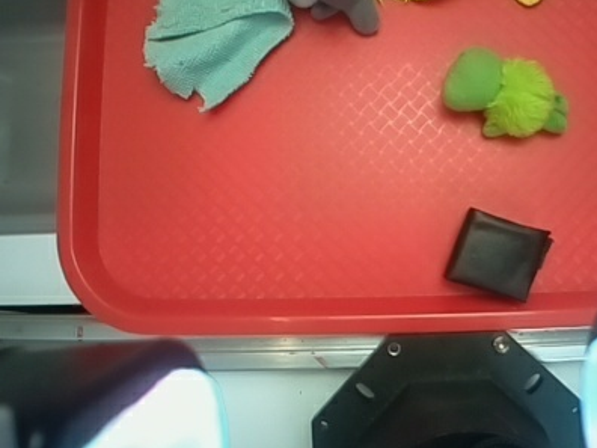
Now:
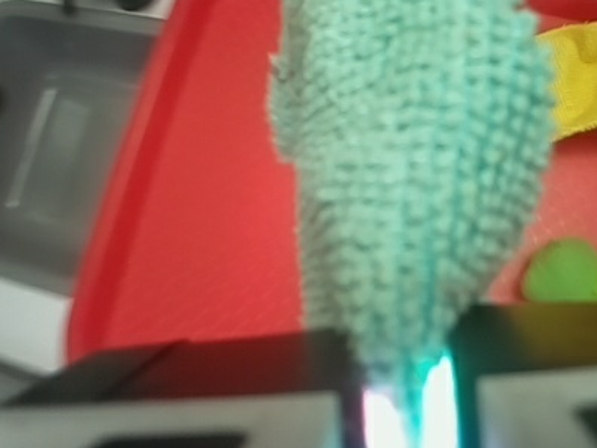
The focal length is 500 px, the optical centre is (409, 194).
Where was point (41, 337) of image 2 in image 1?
[38, 273]
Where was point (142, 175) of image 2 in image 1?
[92, 98]
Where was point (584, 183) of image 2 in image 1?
[476, 8]
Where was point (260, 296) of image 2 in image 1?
[228, 170]
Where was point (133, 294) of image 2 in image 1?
[114, 202]
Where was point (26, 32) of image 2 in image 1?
out of view
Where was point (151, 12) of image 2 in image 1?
out of view
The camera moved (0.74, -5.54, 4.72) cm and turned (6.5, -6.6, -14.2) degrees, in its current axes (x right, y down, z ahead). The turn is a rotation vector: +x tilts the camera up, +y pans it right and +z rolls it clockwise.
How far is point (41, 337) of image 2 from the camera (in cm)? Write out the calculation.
In image 1: (38, 273)
Lens distortion: too large to triangulate
Estimated depth ≈ 28.9 cm
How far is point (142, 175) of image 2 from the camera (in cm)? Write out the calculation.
In image 1: (92, 98)
Lens distortion: too large to triangulate
Estimated depth ≈ 27.7 cm
